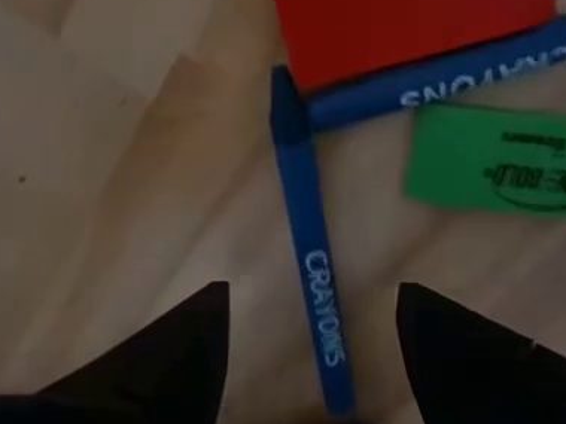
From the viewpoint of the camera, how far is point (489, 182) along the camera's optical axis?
99 millimetres

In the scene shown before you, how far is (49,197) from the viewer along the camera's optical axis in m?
0.109

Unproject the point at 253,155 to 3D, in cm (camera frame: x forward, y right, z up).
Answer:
(10.2, -0.6, 1.2)

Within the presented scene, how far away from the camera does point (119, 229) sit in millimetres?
112

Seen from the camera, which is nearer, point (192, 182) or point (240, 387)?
point (192, 182)

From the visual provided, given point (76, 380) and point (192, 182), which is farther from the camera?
point (192, 182)

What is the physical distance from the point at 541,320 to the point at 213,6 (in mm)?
102

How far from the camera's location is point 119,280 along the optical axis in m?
0.117

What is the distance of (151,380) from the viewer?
62mm

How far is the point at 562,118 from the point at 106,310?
11.1cm

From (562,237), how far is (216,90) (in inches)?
3.18

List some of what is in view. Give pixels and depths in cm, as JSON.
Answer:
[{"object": "red eraser", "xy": [413, 9], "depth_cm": 8.6}, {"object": "blue crayon", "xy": [307, 252], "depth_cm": 10.7}, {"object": "green eraser", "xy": [539, 167], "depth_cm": 9.6}]

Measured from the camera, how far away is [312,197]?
0.102 meters

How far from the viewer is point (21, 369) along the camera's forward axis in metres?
0.131

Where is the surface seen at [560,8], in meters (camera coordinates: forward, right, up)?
(0.088, 0.050, 0.037)

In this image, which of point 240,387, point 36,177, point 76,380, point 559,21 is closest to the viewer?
point 76,380

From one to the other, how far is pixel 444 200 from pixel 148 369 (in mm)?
69

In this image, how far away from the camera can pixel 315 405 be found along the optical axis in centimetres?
12.9
